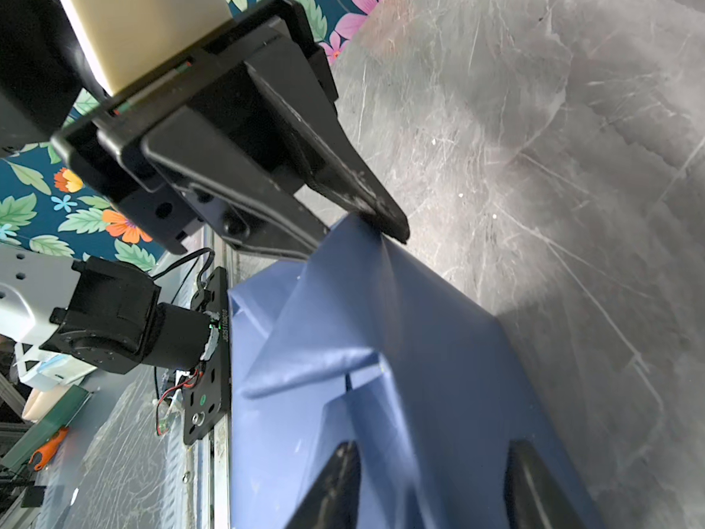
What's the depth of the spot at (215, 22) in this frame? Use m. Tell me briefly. Maybe 0.164 metres.
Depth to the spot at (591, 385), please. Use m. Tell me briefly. Close to 0.187 metres.
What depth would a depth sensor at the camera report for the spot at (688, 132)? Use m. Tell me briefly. 0.182 metres, roughly.
